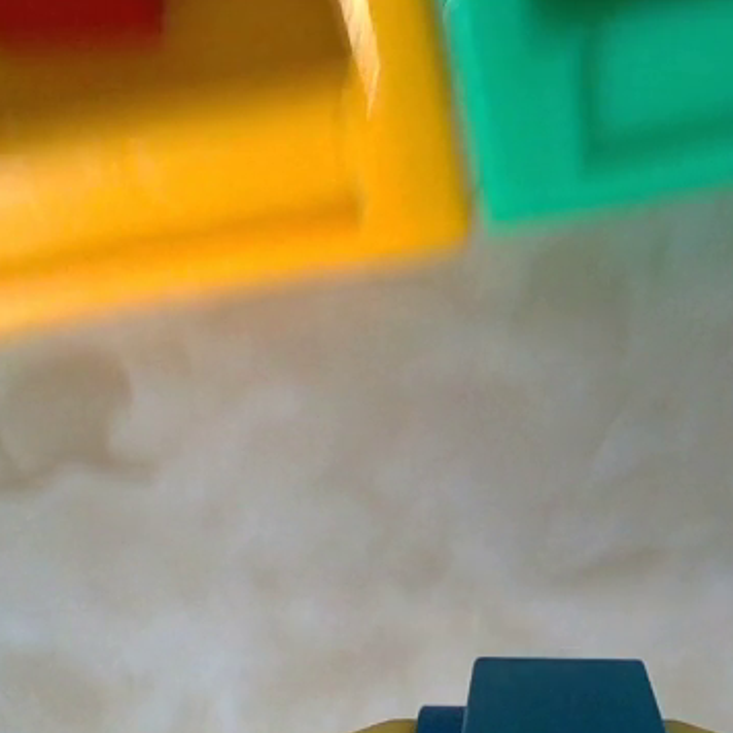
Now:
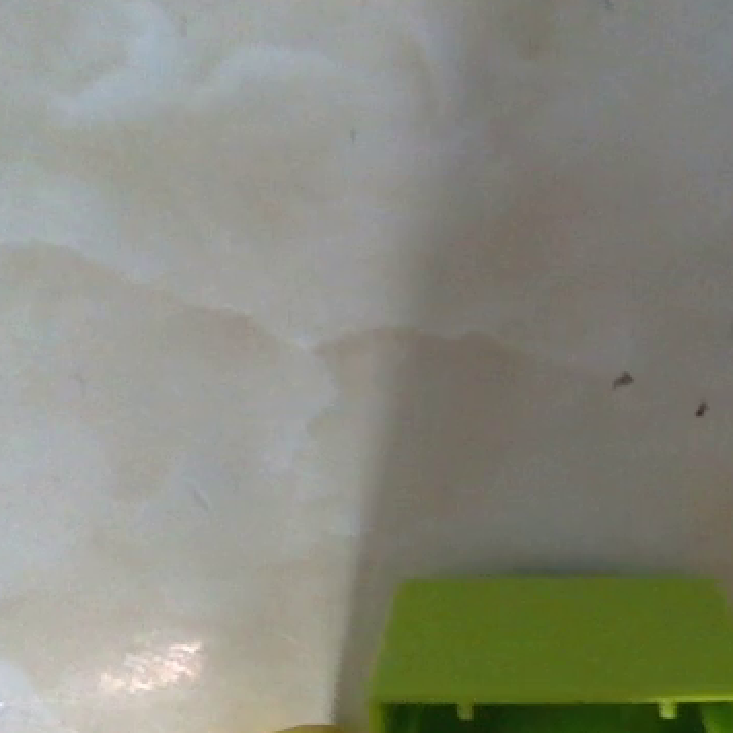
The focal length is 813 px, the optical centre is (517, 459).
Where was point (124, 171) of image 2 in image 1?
out of view
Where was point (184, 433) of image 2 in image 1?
out of view
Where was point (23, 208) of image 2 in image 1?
out of view
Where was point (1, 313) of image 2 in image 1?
out of view
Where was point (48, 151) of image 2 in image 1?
out of view
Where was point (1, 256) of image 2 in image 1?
out of view
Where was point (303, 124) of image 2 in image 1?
out of view
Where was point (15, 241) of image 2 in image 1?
out of view
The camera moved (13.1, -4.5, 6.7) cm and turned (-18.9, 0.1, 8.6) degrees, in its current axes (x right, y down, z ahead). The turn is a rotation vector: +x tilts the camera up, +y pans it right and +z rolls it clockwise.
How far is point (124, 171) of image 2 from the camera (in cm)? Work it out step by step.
Match in image 1: out of view, so can't triangulate
Depth ≈ 7.2 cm
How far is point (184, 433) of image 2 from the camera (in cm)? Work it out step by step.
Match in image 1: out of view, so can't triangulate
Depth ≈ 8.0 cm
